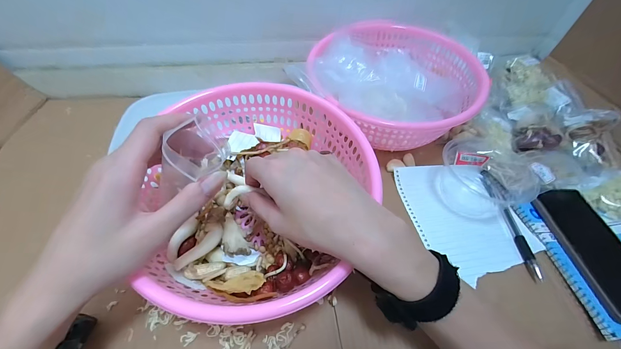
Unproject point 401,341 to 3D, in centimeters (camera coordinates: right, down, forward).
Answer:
(8.8, 16.2, 26.1)

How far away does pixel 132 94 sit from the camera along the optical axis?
1.572 feet

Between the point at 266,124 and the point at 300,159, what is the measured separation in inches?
6.11

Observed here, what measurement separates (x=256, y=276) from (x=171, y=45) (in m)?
0.424

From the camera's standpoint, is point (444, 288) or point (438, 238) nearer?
point (444, 288)

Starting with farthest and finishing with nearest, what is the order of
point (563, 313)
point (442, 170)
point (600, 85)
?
1. point (600, 85)
2. point (442, 170)
3. point (563, 313)

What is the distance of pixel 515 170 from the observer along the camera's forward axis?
379 mm

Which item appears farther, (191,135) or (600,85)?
(600,85)

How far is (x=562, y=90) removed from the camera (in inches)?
19.45

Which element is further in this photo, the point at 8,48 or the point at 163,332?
the point at 8,48

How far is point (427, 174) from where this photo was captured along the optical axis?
0.382m

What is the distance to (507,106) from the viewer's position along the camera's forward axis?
0.482 m

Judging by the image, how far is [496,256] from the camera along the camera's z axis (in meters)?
0.316

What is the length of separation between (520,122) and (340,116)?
0.349 metres

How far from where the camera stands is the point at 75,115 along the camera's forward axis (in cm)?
45.5

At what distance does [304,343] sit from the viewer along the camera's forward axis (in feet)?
0.838

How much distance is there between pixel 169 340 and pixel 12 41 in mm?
481

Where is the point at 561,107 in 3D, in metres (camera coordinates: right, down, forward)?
(0.442, -0.117, 0.473)

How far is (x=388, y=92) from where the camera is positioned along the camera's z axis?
0.396 m

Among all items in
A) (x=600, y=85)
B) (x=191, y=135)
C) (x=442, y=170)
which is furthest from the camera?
(x=600, y=85)

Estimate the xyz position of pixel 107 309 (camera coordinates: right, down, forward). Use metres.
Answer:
(-0.201, 0.134, 0.266)

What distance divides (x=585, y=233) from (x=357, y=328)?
362 millimetres

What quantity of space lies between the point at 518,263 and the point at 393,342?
0.586 ft
